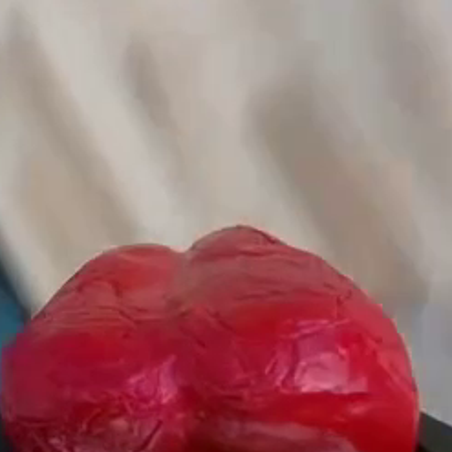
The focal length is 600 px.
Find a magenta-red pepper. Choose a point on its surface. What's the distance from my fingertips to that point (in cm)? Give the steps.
Where the fingertips would meet: pixel (216, 416), depth ≈ 10.9 cm
Magenta-red pepper: pixel (215, 412), depth ≈ 7.4 cm
Forward = object depth − fingertip depth = 7.4 − 10.9 = -3.5 cm
Right of the fingertips ≈ -0.4 cm
Down from the fingertips ≈ -0.6 cm
Distance = √(forward² + right² + down²) = √((-3.5)² + (-0.4)² + (-0.6)²) = 3.6 cm
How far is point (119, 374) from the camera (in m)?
0.074
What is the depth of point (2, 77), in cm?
36.3
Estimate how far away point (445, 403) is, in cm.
31.0
